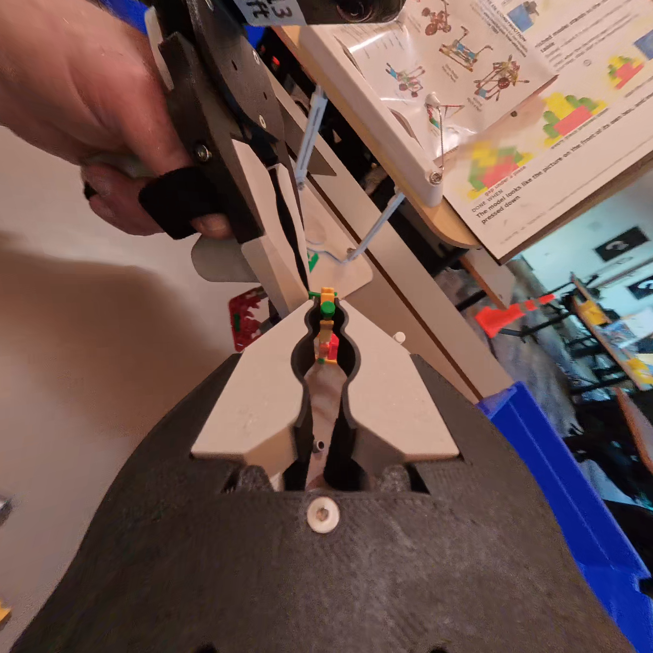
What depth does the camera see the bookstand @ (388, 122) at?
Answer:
I'd estimate 236 mm.
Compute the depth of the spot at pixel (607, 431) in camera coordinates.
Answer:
Around 1774 mm.
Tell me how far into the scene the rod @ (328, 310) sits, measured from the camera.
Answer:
The camera is 127 mm from the rod @ (328, 310).
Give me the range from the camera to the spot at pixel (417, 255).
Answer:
About 1434 mm.
